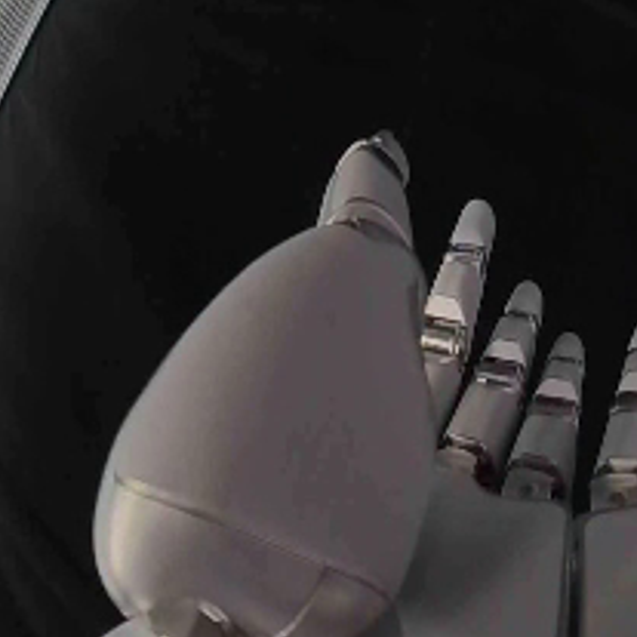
Input: What's the distance to the spot at (189,272) from the camera position?
Output: ~73.5 centimeters
Input: Please report the distance between the lens and the spot at (623,4).
Output: ~57.3 centimeters
Input: Guess how far the spot at (306,103) is from the lens.
Output: ~71.3 centimeters
